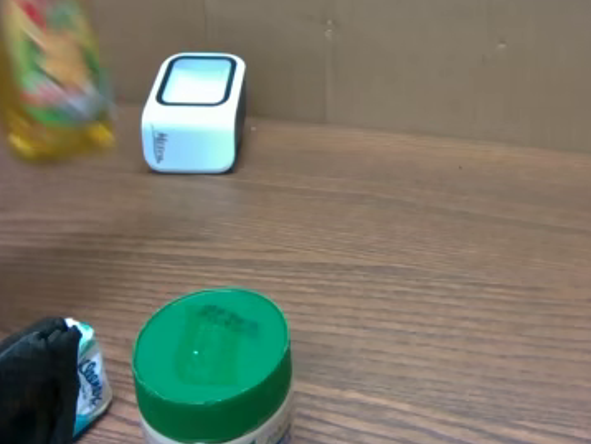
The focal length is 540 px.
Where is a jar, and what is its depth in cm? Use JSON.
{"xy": [210, 357], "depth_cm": 21.4}
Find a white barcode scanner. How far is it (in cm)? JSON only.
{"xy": [195, 103], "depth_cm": 52.6}
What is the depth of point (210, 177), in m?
0.527
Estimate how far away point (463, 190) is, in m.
0.520
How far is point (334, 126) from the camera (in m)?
0.655
